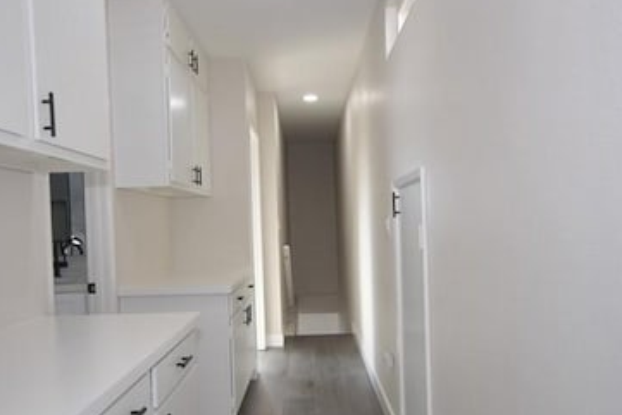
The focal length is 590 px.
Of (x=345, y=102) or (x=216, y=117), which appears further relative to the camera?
(x=345, y=102)

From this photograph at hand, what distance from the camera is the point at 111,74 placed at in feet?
10.6

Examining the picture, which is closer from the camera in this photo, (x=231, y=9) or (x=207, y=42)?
(x=231, y=9)

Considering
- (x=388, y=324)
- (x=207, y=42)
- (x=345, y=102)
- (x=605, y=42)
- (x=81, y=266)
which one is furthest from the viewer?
(x=345, y=102)

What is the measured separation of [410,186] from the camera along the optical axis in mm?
2713

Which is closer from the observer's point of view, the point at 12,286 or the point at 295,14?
the point at 12,286

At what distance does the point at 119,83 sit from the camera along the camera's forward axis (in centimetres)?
324

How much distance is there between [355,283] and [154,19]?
3.58 meters

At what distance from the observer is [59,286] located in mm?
2982

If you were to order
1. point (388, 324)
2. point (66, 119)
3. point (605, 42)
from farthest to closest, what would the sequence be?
point (388, 324) → point (66, 119) → point (605, 42)

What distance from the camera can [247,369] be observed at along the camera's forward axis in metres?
4.16

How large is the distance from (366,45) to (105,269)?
2532 millimetres

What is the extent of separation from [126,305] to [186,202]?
1699 mm

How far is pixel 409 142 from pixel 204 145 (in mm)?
2105

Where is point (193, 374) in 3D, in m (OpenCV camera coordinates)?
(-0.45, 0.65, 2.22)

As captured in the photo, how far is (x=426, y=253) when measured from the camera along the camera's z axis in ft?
7.62

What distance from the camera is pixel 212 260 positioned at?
469 centimetres

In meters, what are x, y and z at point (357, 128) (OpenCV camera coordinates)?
(0.41, -0.70, 5.27)

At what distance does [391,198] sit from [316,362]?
246 cm

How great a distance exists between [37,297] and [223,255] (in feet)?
8.27

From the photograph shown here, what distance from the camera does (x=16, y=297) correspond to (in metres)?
2.03

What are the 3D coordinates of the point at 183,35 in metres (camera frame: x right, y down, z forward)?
(-0.83, -1.11, 3.84)

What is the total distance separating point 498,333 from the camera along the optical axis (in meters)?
1.48
